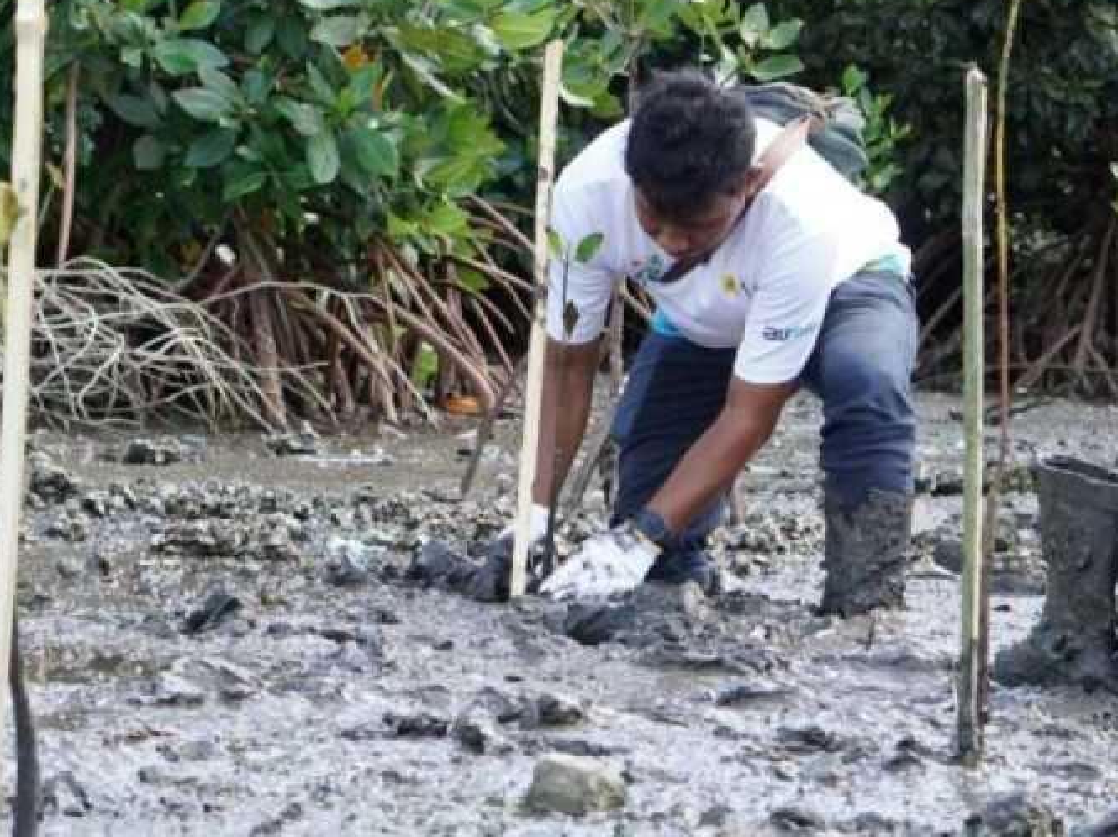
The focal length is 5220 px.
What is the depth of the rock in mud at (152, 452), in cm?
1474.6
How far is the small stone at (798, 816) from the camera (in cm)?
715.9
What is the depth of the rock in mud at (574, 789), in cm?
726.3
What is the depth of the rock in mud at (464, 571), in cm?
1042.9
